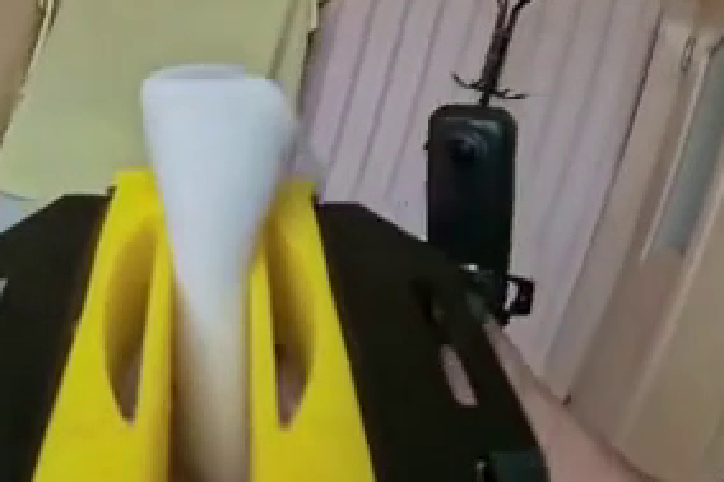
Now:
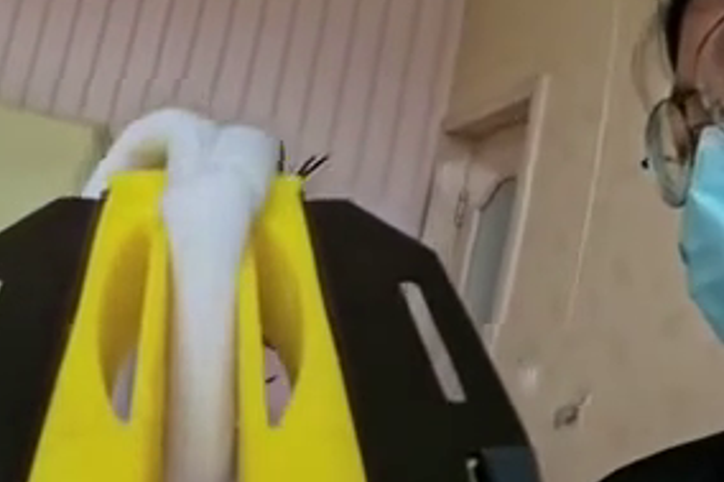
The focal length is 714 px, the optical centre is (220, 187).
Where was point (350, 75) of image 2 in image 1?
out of view
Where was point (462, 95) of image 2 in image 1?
out of view
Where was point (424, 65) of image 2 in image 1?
out of view
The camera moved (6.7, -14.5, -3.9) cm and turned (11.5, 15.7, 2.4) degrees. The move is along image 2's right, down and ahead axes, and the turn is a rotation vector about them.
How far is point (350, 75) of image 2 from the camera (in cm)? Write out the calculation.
Match in image 1: out of view, so can't triangulate
Estimated depth ≈ 313.9 cm
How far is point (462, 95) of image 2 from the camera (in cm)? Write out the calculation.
Match in image 1: out of view, so can't triangulate
Estimated depth ≈ 302.0 cm
